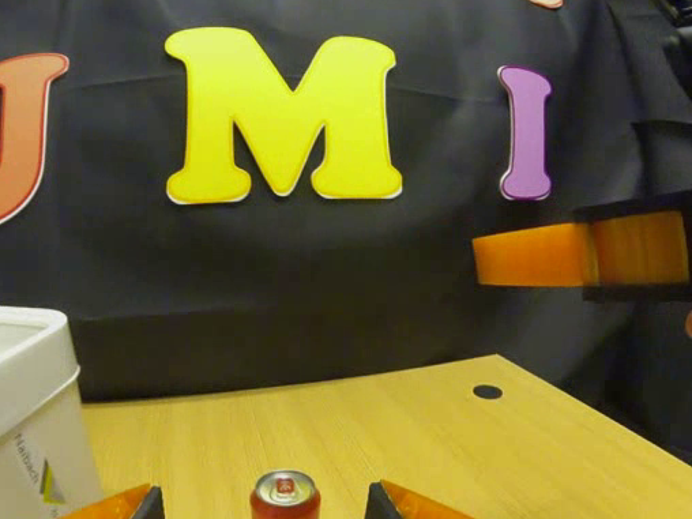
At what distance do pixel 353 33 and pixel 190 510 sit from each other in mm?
783

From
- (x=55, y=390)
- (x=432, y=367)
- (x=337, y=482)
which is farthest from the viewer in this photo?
(x=432, y=367)

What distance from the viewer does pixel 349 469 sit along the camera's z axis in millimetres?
465

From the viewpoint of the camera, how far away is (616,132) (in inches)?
31.37

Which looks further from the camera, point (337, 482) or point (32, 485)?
point (337, 482)

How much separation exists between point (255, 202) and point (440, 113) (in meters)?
0.348

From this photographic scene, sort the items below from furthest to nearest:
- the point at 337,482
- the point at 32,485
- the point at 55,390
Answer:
the point at 337,482 > the point at 55,390 > the point at 32,485

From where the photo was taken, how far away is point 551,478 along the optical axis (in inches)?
17.62

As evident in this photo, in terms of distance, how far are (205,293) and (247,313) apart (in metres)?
0.072

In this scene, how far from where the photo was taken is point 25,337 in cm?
24.8

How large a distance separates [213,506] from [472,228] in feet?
2.004

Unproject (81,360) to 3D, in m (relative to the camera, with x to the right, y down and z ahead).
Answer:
(-0.380, 0.158, 0.527)

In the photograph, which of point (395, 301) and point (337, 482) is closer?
point (337, 482)

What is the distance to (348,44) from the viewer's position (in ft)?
2.011

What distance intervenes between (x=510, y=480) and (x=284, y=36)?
2.484 ft

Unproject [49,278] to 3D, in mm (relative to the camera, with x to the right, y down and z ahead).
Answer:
(-393, 17, 485)

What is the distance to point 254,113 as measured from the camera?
1.857 feet

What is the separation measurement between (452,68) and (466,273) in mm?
404

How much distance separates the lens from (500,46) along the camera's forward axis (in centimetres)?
68.4

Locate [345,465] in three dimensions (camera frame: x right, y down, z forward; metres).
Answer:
(0.007, 0.280, 0.473)

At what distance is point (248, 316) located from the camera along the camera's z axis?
24.12 inches

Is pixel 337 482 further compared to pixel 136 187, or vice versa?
pixel 136 187

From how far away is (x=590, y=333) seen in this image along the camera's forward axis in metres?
0.892
